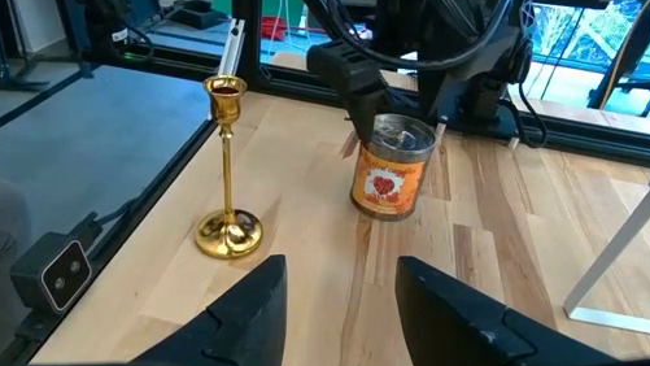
point column 618, row 59 depth value: 2.264 m
range to point column 479, row 191: 0.530 m
nearest to cam (point column 52, row 214|point column 319, row 174): point column 319, row 174
point column 340, row 157 depth (from camera): 0.554 m
farther from viewpoint point column 321, row 69 vs point column 497, row 245: point column 497, row 245
